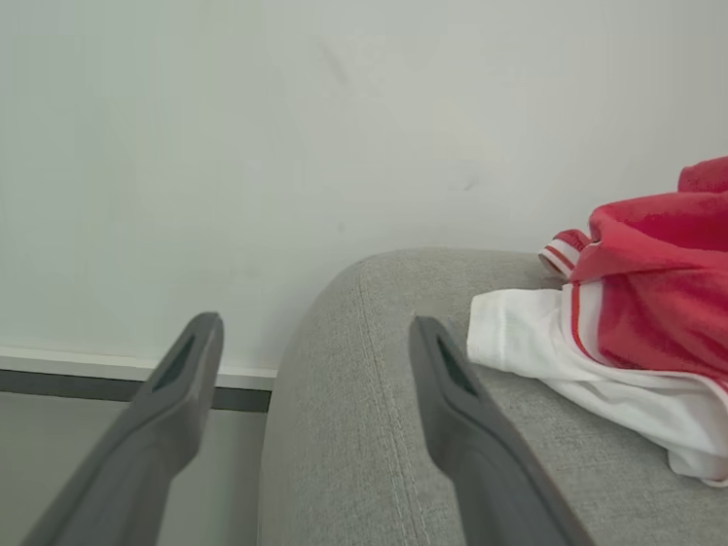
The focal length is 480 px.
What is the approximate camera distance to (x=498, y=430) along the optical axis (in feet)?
0.252

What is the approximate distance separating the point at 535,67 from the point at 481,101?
0.173 feet

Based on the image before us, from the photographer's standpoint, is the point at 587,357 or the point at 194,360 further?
the point at 587,357

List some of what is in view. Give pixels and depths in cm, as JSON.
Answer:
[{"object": "grey seat", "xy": [362, 455], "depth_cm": 21.5}]

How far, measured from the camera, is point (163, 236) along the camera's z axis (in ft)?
1.522

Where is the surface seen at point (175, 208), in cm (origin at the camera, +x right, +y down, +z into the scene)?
(-18.4, -6.3, 45.1)

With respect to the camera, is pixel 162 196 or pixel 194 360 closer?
pixel 194 360

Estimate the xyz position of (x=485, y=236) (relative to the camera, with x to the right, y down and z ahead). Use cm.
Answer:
(12.7, -3.9, 51.8)

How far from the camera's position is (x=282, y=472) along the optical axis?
27.2cm

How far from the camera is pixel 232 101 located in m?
0.410

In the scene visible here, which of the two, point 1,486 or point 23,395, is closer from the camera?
point 1,486

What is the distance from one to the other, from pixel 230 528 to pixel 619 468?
0.413 meters

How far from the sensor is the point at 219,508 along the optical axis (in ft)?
1.583

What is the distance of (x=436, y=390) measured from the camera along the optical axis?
0.087 meters

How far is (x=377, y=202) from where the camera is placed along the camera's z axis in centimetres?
48.1

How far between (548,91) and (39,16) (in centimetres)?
43.1

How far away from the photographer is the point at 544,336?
22.0cm

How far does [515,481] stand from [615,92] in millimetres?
484
